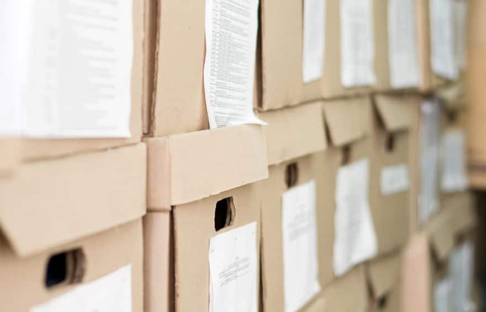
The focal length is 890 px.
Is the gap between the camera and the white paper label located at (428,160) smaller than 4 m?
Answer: Yes.
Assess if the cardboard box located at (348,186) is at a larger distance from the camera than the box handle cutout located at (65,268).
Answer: Yes.
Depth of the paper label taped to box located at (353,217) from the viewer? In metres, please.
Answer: 1.67
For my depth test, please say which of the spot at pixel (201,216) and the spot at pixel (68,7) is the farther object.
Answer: spot at pixel (201,216)
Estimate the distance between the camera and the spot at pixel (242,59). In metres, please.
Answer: 1.27
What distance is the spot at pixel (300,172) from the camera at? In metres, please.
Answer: 1.45
